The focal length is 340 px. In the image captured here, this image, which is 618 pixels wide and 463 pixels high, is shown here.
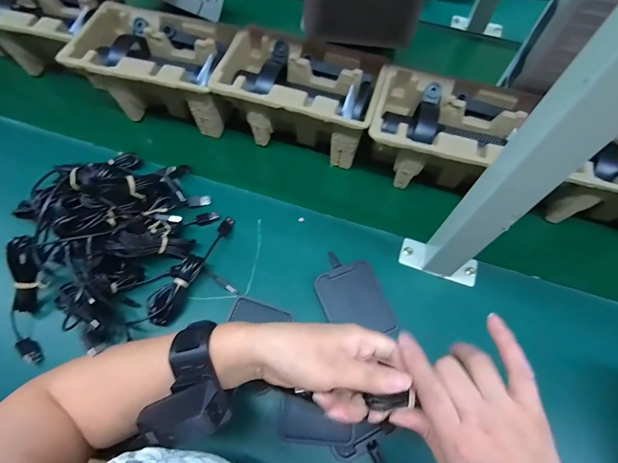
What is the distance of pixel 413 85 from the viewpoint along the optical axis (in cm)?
47.7

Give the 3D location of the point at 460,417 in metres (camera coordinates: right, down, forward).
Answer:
(0.101, 0.124, 0.224)

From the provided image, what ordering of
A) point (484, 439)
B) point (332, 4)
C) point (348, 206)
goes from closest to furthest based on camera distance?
point (484, 439) < point (348, 206) < point (332, 4)

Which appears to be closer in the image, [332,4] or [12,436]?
[12,436]

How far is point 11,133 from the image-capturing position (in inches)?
21.19

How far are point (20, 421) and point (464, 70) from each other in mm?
892

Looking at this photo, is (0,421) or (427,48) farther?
(427,48)

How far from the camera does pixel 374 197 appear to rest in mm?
550

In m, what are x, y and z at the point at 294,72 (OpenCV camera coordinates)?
(-0.021, -0.236, 0.498)

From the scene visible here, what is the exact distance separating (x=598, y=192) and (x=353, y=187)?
12.72 inches

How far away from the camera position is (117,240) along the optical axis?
0.399m

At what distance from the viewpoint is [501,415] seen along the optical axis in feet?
0.722

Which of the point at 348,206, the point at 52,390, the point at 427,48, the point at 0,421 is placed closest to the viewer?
the point at 0,421

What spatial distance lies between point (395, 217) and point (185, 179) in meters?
0.331

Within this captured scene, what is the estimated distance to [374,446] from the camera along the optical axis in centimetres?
34.8

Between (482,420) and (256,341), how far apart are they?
0.527ft

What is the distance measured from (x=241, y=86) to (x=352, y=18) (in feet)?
1.280

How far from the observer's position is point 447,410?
0.752 feet

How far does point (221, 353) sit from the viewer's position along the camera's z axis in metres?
0.260

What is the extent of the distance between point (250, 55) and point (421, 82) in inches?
10.42

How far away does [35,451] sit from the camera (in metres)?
0.238

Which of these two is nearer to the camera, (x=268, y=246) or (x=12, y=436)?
(x=12, y=436)

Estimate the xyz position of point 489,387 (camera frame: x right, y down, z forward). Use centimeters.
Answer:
(12.5, 10.8, 23.3)
